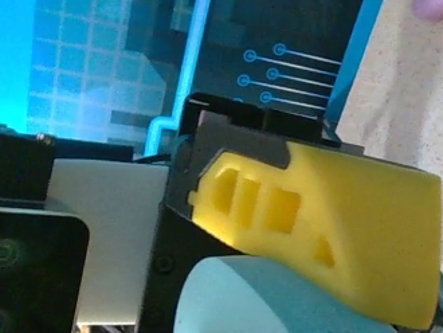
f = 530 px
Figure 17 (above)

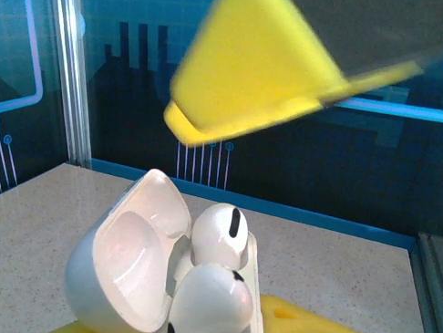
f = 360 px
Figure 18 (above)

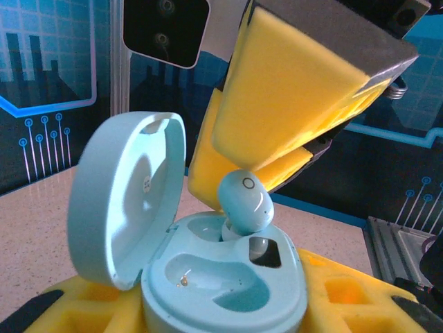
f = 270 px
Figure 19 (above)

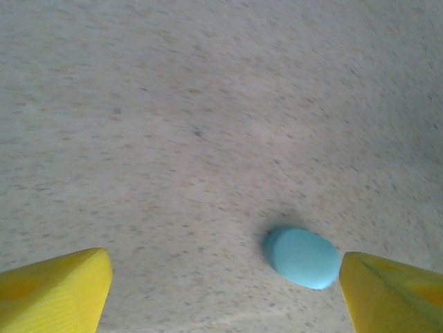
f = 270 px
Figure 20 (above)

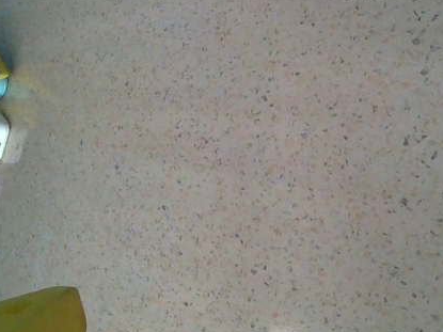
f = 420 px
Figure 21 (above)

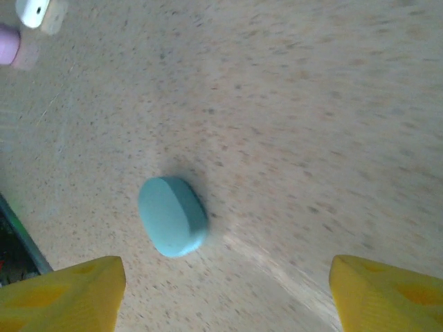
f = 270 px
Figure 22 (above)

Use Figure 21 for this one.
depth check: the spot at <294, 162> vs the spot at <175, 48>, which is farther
spot at <175, 48>
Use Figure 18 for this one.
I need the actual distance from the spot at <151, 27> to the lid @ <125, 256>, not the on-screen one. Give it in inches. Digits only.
27.0
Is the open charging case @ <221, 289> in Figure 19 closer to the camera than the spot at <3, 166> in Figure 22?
Yes
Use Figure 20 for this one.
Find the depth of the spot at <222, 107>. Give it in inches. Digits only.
8.9
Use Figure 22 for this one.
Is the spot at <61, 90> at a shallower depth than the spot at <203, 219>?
No
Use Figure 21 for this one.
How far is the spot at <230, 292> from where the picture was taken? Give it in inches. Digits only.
11.3
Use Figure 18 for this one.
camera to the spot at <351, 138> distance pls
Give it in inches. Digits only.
24.5
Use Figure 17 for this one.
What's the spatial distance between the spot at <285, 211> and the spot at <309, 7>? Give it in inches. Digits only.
26.3
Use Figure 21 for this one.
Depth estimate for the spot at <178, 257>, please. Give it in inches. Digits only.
12.7
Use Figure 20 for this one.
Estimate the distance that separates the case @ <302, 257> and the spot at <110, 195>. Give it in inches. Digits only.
6.0
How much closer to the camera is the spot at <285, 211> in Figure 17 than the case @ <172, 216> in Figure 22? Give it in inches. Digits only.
3.1
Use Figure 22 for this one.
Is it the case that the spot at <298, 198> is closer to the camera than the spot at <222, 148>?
Yes
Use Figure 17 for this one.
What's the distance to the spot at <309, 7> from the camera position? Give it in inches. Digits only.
28.3
